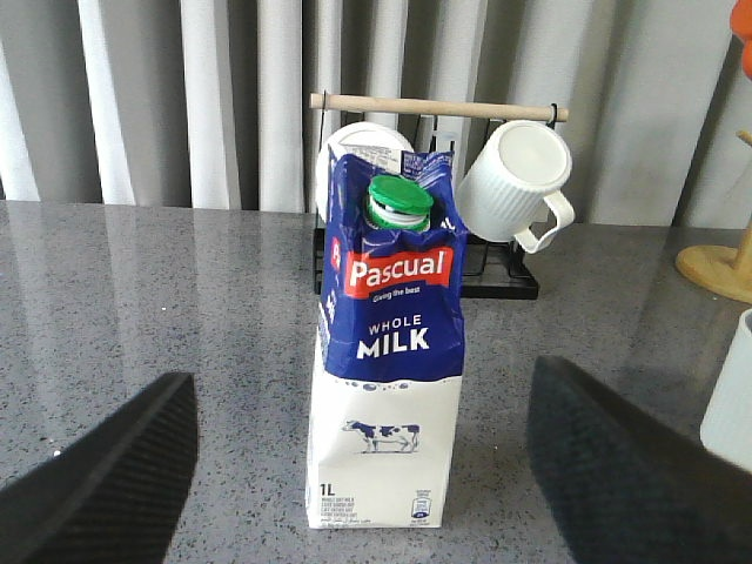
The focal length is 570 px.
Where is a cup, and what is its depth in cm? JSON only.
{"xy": [521, 170], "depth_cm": 49.3}
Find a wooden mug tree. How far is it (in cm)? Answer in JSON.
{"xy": [719, 269], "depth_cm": 65.1}
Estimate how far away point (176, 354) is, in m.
0.454
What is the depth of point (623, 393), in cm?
45.3
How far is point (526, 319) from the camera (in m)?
0.544
